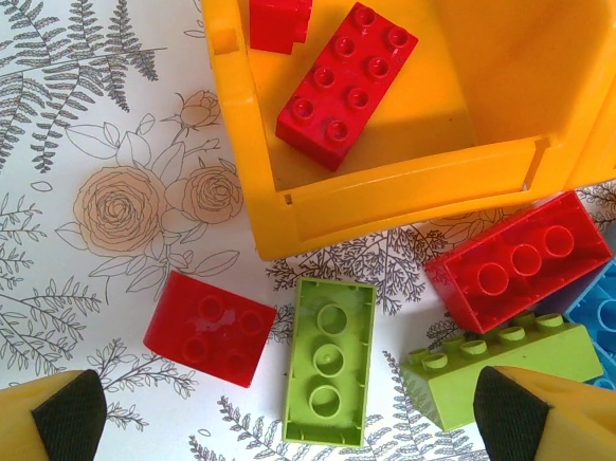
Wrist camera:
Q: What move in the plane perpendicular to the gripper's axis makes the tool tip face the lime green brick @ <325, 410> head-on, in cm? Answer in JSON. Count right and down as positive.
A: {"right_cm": 1.6, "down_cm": 6.2}
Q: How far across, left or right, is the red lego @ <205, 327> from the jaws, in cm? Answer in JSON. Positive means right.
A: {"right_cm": -3.0}
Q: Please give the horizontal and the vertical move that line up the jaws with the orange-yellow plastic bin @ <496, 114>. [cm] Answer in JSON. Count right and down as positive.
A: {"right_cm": 8.9, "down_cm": -4.3}
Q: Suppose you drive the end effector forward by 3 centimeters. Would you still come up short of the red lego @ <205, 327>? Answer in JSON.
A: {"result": true}
